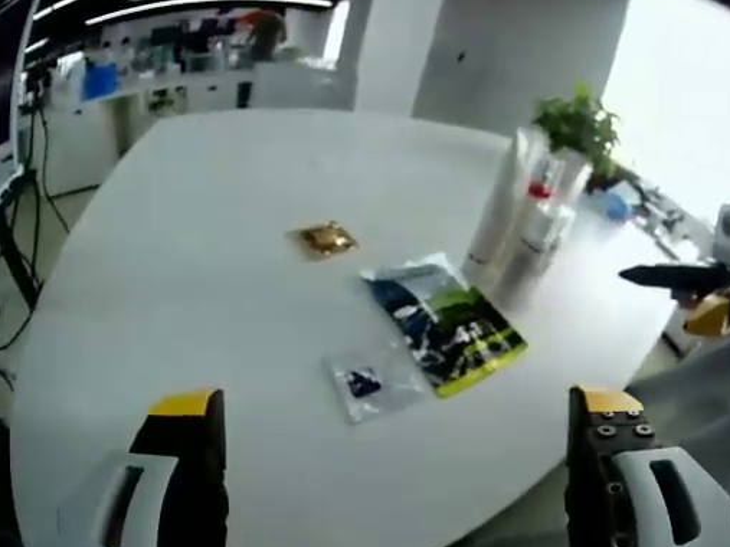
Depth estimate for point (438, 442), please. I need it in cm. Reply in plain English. Measured from the camera, point (438, 442) is 19.5cm away.
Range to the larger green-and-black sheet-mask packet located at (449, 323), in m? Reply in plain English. The depth of the larger green-and-black sheet-mask packet located at (449, 323) is 0.286m.
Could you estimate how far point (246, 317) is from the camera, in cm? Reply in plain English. Point (246, 317) sits 25.8cm from the camera.
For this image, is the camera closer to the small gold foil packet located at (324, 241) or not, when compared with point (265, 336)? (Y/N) N.
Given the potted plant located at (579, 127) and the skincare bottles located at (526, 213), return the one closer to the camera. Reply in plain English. In the depth comparison of the potted plant located at (579, 127) and the skincare bottles located at (526, 213), the closer one is the skincare bottles.
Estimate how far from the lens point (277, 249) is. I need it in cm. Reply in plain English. From the viewpoint of this photo, point (277, 249) is 33.7cm away.
